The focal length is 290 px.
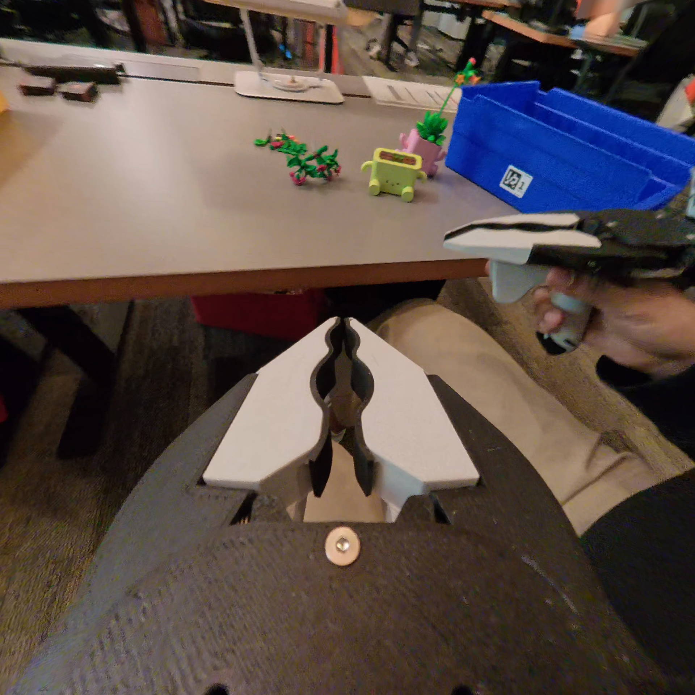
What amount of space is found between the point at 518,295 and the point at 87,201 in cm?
45.9

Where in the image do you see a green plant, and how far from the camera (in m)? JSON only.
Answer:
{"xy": [432, 128], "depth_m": 0.415}

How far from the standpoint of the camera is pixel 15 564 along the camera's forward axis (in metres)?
0.63

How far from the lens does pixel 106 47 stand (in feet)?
5.09

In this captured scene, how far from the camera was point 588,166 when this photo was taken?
35.0 cm

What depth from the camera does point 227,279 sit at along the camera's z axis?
0.30m

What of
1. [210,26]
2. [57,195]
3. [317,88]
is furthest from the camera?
[210,26]

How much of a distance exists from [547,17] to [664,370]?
8.940ft

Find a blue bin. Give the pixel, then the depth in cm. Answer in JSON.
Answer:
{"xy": [564, 150], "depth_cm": 36.2}

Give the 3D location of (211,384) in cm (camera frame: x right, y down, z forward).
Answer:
(-43.6, 11.8, 93.3)

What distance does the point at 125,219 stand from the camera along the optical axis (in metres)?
0.32

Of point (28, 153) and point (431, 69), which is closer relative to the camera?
point (28, 153)

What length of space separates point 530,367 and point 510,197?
2.906ft

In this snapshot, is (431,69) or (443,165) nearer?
(443,165)

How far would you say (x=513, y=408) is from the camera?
31.1 cm

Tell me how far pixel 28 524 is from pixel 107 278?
81.3cm

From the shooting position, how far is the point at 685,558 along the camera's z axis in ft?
0.57

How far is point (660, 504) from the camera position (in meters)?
0.21

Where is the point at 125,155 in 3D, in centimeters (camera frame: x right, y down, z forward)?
(-30.1, -26.0, 39.5)
